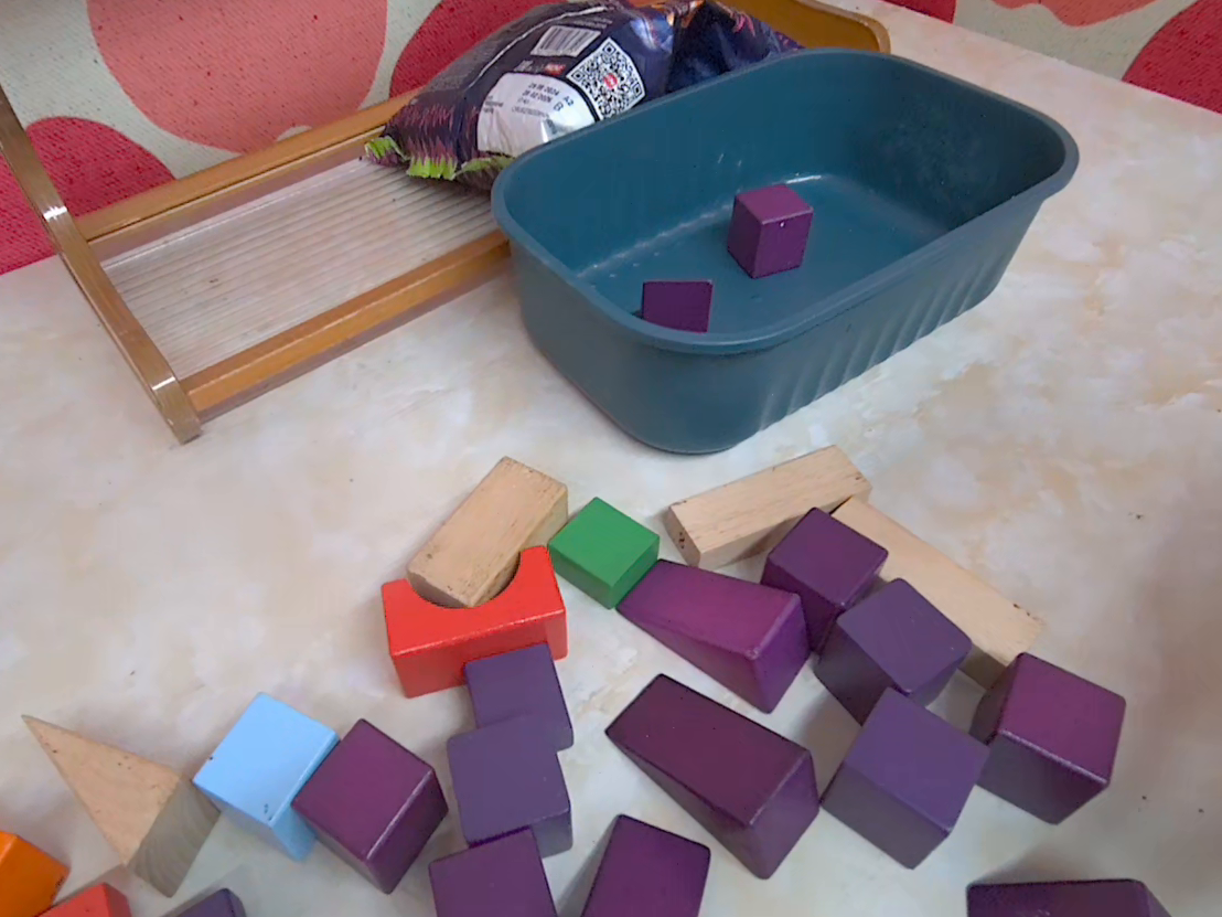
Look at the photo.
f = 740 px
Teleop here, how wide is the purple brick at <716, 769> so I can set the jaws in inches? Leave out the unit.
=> 1.3
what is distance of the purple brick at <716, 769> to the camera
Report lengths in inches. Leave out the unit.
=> 8.6
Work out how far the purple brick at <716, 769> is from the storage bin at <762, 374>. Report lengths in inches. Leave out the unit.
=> 5.5
